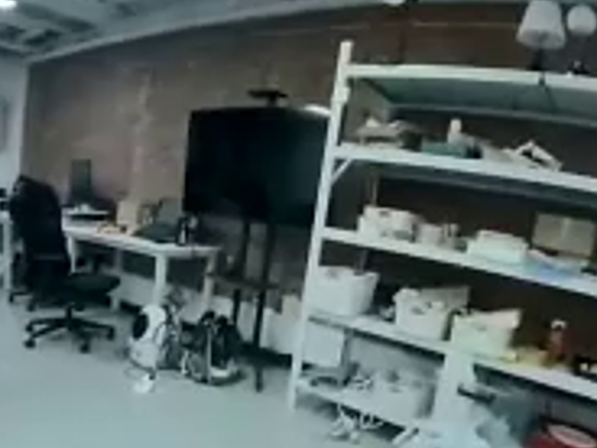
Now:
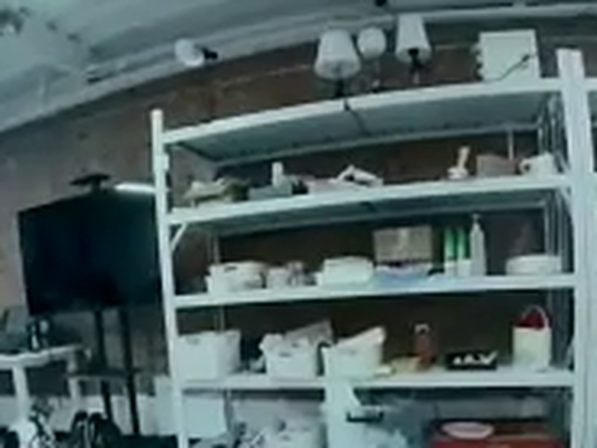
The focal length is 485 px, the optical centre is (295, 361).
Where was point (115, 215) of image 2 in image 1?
[282, 133]
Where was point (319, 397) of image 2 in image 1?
[438, 361]
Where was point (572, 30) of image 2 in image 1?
out of view
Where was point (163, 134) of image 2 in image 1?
[348, 67]
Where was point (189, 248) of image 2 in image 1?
[349, 183]
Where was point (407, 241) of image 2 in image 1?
[568, 233]
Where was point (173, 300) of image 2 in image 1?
[322, 230]
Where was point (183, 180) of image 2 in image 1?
[359, 115]
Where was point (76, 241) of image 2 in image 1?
[236, 148]
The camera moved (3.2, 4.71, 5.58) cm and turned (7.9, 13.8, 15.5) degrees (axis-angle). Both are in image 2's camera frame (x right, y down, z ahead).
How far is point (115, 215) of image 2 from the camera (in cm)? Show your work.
In image 1: (282, 133)
Lens distortion: too large to triangulate
Depth by eye ≈ 272.9 cm
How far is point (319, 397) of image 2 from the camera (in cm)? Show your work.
In image 1: (438, 361)
Lens distortion: small
Without the rotation = (438, 361) rotated by (-7.9, -13.8, -15.5) degrees = (323, 405)
Parallax in y = 405 - 397 = 8 px, too small to triangulate
Depth by eye ≈ 283.8 cm
